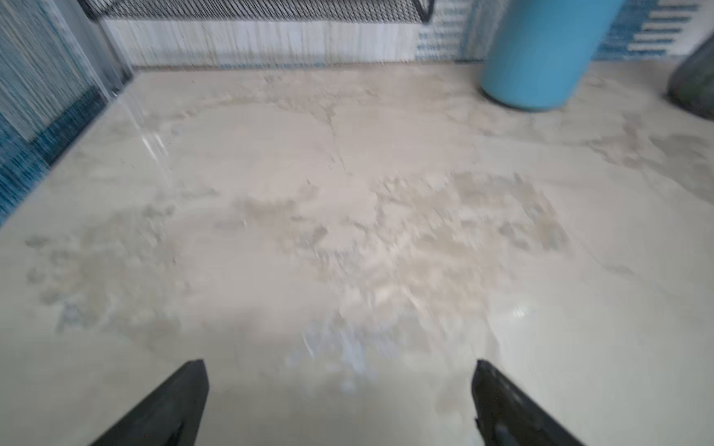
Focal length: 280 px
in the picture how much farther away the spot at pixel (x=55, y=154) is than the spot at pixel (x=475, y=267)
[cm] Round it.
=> around 10 centimetres
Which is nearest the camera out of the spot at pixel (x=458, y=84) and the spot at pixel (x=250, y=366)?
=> the spot at pixel (x=250, y=366)
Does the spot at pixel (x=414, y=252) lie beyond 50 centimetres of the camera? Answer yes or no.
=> no
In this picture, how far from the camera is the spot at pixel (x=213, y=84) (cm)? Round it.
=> around 34 centimetres
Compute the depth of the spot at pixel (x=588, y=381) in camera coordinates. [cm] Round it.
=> around 16 centimetres
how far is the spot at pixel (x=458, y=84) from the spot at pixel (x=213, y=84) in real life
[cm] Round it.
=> around 31 centimetres
